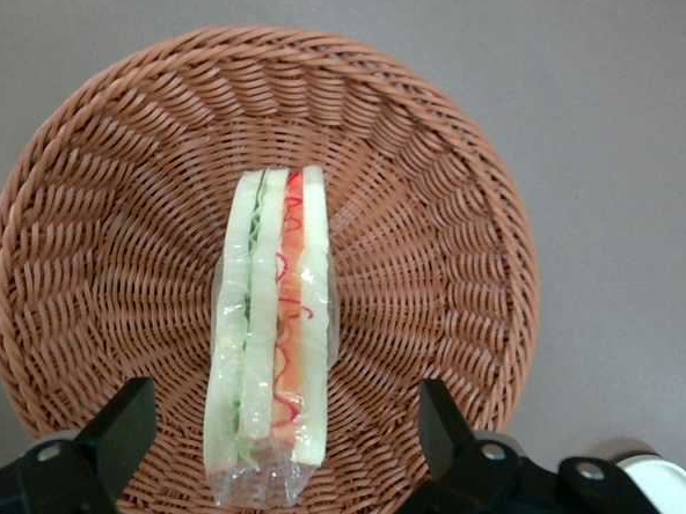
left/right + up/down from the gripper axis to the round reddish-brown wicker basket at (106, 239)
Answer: 12.1 cm left; 3.5 cm up
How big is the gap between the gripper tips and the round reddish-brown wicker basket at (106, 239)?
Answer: around 17.4 cm
